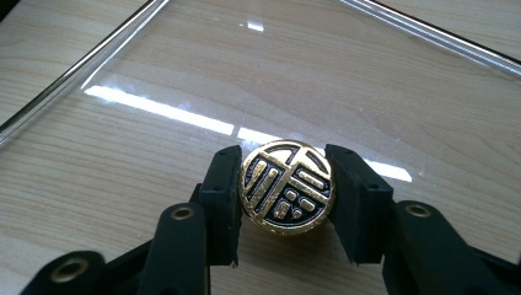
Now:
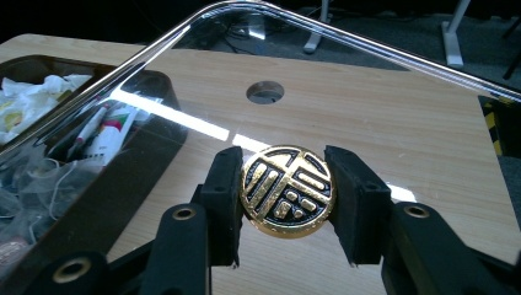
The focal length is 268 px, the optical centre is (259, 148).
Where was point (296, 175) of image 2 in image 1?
moved
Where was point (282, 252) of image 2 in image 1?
[195, 140]
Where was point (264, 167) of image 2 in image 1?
moved
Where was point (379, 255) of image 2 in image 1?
on the gripper
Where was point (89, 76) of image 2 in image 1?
out of view
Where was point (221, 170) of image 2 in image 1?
on the gripper
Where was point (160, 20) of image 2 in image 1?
out of view
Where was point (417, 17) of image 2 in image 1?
out of view
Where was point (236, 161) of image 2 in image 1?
on the gripper
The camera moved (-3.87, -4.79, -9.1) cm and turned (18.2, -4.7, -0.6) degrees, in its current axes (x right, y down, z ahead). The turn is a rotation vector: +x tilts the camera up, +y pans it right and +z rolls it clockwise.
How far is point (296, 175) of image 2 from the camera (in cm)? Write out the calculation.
In image 1: it moved, so can't triangulate
Depth ≈ 9.0 cm
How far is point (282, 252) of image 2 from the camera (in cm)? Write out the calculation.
In image 1: (195, 140)
Lens distortion: small
With the camera's turn undone = (195, 140) rotated by (-18.2, 4.7, 0.6) degrees = (215, 226)
Parallax in x = 215 - 282 = -67 px
Pixels from centre = 215 - 259 = -44 px
Depth = (focal length · move right - pixels from centre · move ahead) / parallax = (268 · (-3.87) - (-44) · (-9.1)) / (-67) = (-1037.16 - 400.4) / (-67) = -1437.56 / (-67) = 21.5 cm
